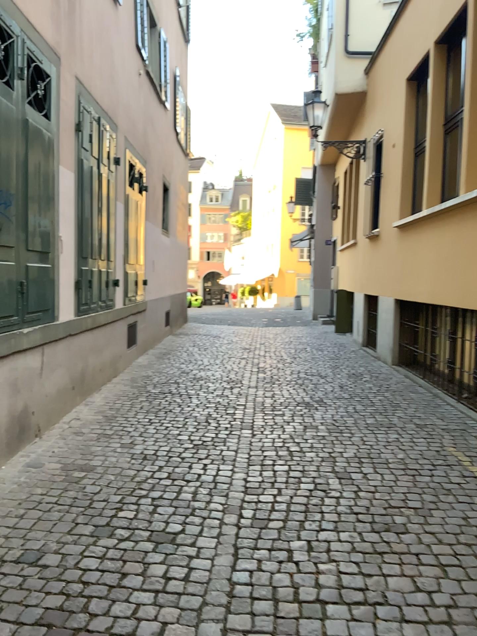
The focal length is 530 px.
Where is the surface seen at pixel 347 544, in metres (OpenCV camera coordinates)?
(0.54, 1.15, 2.62)

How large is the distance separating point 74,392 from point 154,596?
2.96 m

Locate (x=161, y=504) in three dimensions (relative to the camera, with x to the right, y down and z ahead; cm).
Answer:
(-44, 111, 307)

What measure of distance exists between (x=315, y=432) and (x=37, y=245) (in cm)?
265

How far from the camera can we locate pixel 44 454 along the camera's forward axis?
378 centimetres

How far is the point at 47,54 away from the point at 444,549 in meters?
4.37

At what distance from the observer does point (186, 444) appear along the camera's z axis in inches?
161

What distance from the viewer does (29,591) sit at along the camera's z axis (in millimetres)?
2180

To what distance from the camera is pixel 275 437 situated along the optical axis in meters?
4.30

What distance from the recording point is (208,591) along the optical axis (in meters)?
2.24

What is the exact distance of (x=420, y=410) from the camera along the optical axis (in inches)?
195

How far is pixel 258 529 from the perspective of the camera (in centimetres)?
279

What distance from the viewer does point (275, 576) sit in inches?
92.3

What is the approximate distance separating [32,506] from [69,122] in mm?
3346

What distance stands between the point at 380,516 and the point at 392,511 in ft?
0.34

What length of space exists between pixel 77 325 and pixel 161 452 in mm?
1658

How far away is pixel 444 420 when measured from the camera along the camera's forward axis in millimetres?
4695

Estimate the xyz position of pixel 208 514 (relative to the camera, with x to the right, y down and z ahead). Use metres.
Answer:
(-0.16, 1.13, 2.96)
